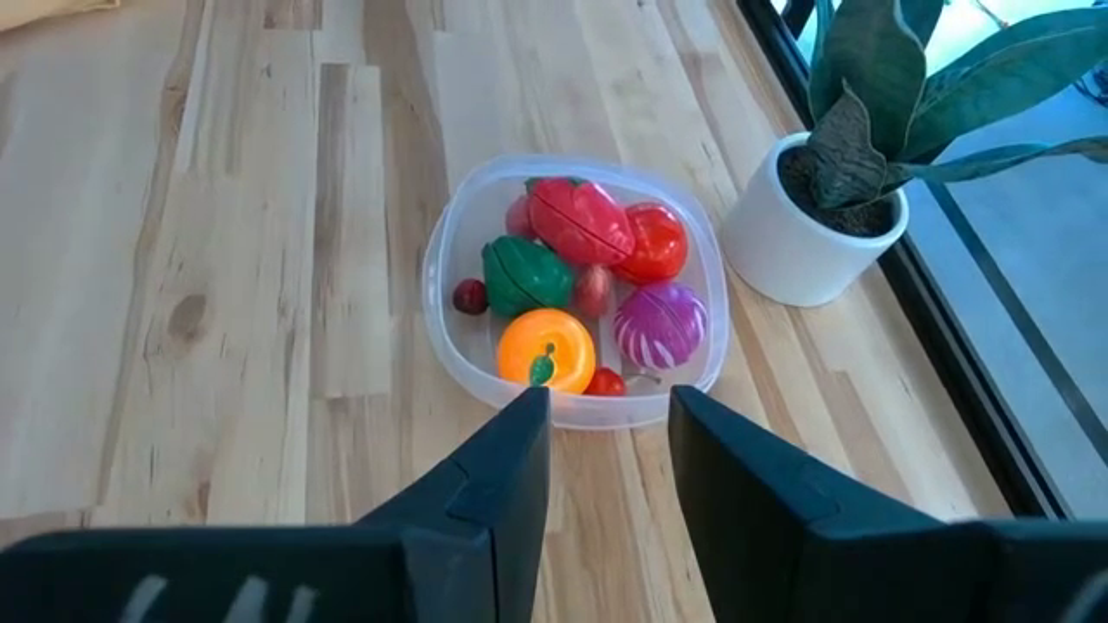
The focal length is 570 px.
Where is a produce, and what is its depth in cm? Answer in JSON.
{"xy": [586, 279], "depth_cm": 33.4}
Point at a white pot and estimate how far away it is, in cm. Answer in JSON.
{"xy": [814, 234], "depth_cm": 34.4}
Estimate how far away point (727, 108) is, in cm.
49.8
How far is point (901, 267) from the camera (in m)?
0.416
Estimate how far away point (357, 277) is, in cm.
34.6
